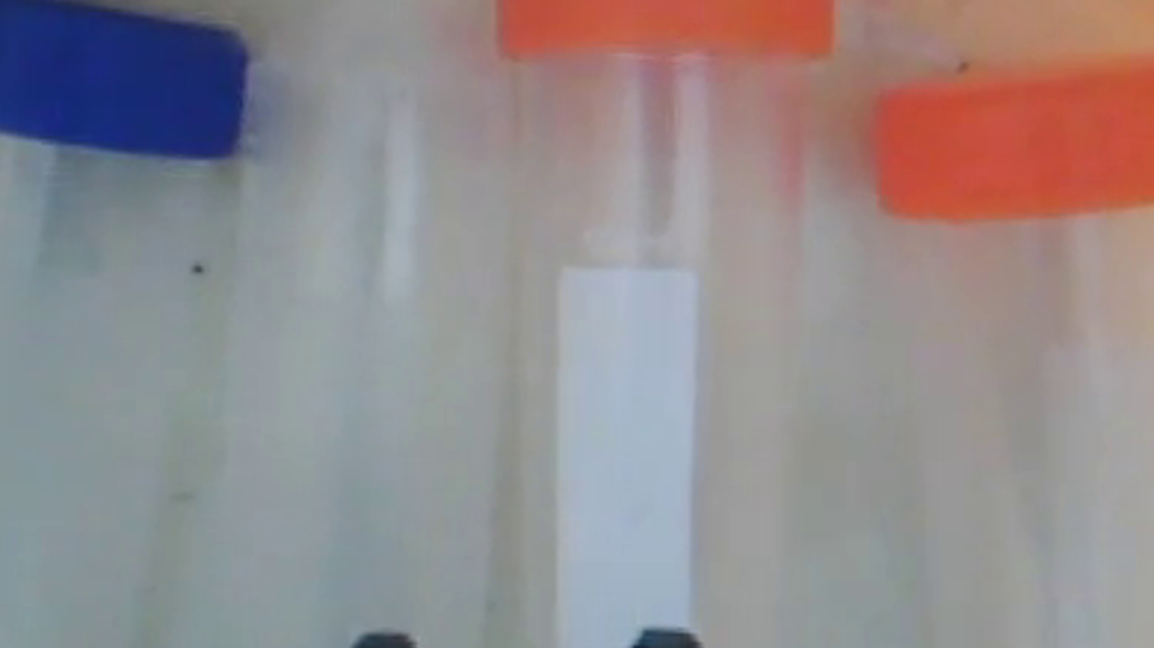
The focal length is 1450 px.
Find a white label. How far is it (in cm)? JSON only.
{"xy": [628, 415], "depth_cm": 16.7}
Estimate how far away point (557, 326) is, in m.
0.17
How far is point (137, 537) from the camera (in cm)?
17.4
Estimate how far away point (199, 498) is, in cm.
17.3
